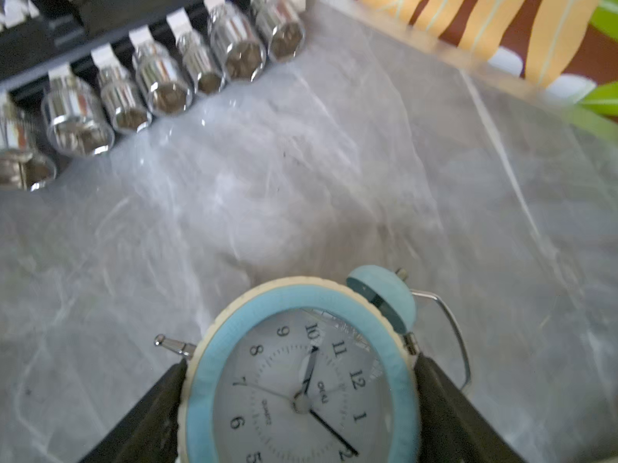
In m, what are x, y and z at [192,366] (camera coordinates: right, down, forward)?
(-0.039, 0.042, 0.083)

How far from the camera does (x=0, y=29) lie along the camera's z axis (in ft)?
0.45

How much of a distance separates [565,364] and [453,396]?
13.1 centimetres

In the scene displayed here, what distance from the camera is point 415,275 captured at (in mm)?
156

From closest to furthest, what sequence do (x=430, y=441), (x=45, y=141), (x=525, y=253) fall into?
(x=430, y=441) → (x=45, y=141) → (x=525, y=253)

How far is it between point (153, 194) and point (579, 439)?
26.5cm

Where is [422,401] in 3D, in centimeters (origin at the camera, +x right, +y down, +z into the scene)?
(3.7, 5.2, 8.8)

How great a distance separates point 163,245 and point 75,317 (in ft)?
0.19

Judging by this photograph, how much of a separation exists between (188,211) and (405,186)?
0.13 meters

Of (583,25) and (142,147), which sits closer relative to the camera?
(142,147)

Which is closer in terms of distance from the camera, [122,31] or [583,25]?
[122,31]

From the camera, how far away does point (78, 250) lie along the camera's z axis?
13.7 cm

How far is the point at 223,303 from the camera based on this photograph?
0.464 feet

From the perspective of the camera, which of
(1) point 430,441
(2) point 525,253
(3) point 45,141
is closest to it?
(1) point 430,441

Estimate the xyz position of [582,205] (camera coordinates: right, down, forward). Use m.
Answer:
(0.166, -0.015, 0.174)

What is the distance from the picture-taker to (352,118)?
16.8cm

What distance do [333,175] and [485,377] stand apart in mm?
134

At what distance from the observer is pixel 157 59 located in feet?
0.46

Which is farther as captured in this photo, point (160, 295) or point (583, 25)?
point (583, 25)

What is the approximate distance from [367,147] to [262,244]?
0.280ft

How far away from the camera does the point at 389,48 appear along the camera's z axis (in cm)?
18.0

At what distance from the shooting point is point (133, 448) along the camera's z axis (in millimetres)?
57

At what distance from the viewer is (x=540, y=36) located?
18.3 centimetres
